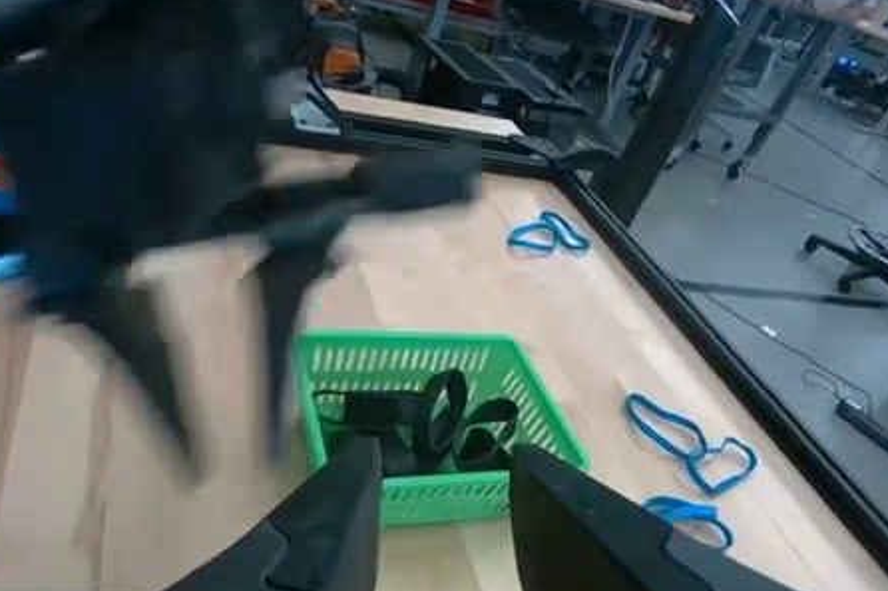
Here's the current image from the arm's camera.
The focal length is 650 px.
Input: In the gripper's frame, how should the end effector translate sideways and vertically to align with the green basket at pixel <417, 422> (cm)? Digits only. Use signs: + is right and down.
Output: 0.5, 11.8
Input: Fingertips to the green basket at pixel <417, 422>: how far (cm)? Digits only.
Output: 27.6
